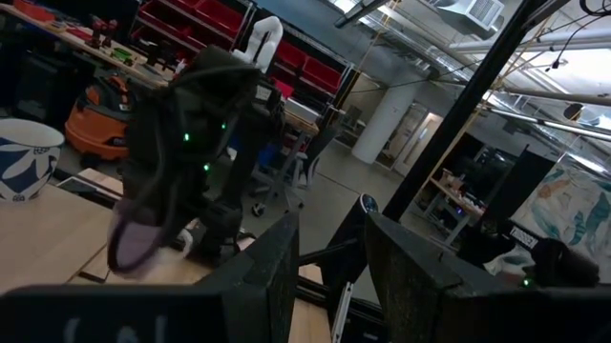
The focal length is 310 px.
**Question:** Could you check if the point at (18, 21) is closer to the camera than 1.2 m?
**Answer:** no

**Question:** Say which is nearer to the lens: the point at (569, 218) or the point at (371, 267).
**Answer:** point at (371, 267)

**Question:** Is the point at (374, 75) more than 3 m from where the picture was taken?
**Answer:** yes

**Question:** Please report the distance between the lens and the point at (438, 102). Use m. Just the number.
**Answer:** 5.49

**Question:** How much farther from the viewer is the point at (106, 26) than the point at (42, 158), in m? Just the number.
**Answer:** 2.19

**Question:** How far off is the point at (42, 158) from the point at (374, 75), in m? Just the number.
**Answer:** 5.46

